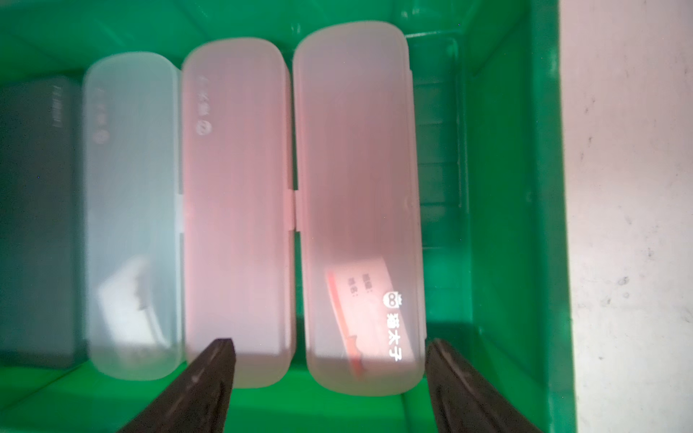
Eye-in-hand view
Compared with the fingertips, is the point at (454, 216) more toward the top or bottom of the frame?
The point at (454, 216) is closer to the top edge than the fingertips.
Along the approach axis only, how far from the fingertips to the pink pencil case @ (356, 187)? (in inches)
Roughly 3.0 in ahead of the tips.
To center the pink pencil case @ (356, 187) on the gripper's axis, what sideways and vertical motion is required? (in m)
Go 0.010 m right and 0.037 m up.
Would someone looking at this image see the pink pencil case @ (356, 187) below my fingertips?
No.
